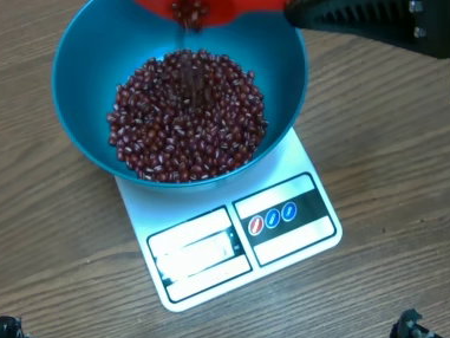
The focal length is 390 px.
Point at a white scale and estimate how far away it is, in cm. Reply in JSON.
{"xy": [222, 234], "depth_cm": 30.1}
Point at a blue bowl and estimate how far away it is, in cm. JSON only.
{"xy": [117, 36], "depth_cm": 29.2}
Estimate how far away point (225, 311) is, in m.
0.30
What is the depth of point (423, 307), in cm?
29.8
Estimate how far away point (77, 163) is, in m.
0.34
